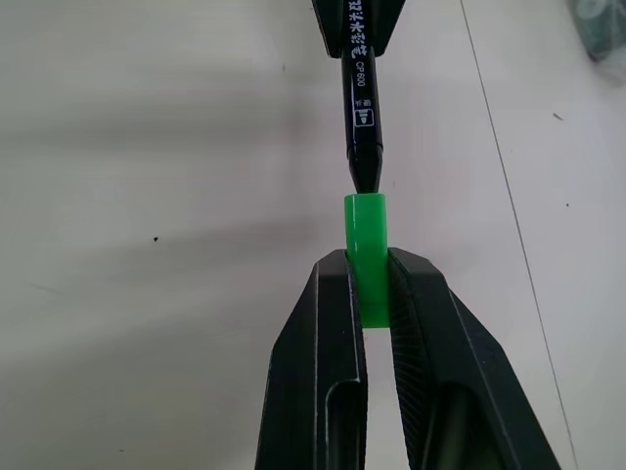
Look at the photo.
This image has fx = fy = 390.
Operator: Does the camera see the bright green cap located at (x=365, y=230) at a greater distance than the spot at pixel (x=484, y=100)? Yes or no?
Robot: No
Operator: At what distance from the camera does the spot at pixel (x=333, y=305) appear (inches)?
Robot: Roughly 2.8 inches
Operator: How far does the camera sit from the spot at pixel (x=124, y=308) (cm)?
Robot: Roughly 14.1 centimetres
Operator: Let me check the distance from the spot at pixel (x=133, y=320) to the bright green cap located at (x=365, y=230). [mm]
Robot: Roughly 95 millimetres
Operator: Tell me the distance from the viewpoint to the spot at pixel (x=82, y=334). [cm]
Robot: Roughly 13.3 centimetres
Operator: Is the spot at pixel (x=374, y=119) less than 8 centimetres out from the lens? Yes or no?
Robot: No
